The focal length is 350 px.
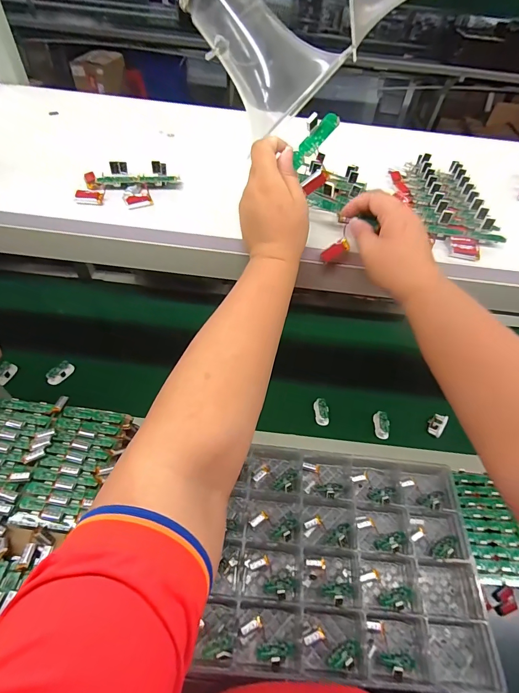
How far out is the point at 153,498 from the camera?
8.54 inches

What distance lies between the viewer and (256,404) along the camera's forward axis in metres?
0.305

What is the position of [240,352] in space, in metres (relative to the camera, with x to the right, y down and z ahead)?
(-0.016, 0.005, 0.287)

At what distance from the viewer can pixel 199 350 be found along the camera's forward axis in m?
0.289

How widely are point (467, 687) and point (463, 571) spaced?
5.58 inches

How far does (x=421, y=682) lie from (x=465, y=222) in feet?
1.990

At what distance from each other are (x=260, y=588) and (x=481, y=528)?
0.405 m

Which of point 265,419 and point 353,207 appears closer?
point 353,207

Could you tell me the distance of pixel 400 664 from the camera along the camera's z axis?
1.581 ft

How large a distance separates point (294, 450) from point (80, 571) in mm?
479

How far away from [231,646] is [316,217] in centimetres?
57.1

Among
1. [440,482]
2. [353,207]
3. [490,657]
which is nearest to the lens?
[353,207]

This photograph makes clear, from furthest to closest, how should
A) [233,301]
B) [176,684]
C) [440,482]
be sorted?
1. [440,482]
2. [233,301]
3. [176,684]

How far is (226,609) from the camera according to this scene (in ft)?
1.682

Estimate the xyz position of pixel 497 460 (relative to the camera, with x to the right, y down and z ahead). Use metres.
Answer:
(0.184, 0.088, 0.273)

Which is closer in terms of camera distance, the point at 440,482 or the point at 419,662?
the point at 419,662

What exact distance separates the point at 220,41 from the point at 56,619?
555 millimetres

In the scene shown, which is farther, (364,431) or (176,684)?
(364,431)

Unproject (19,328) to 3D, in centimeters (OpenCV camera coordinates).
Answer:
(-54.0, -4.0, 79.3)

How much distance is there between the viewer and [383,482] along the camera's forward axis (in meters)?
0.643

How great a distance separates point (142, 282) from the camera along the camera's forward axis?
1.023 metres

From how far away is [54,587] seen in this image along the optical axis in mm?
185

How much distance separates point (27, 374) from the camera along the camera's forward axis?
81.6 centimetres
